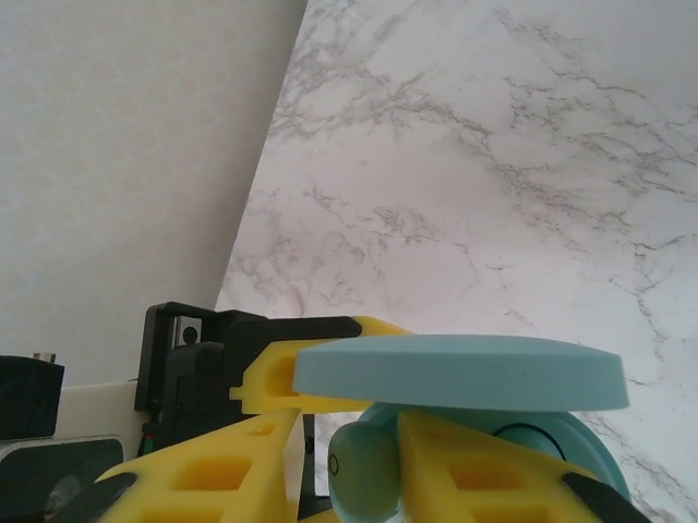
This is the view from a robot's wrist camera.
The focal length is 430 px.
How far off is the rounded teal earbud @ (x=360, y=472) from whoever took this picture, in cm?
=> Around 8.5 centimeters.
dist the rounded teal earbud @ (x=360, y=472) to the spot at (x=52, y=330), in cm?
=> Around 66.5 centimeters.
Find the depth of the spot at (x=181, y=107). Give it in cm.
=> Around 64.9 centimeters.
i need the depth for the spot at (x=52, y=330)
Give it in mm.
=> Around 596 millimeters.
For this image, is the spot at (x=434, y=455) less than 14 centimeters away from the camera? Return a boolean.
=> True
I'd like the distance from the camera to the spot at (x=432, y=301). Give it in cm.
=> Around 40.9 centimeters.
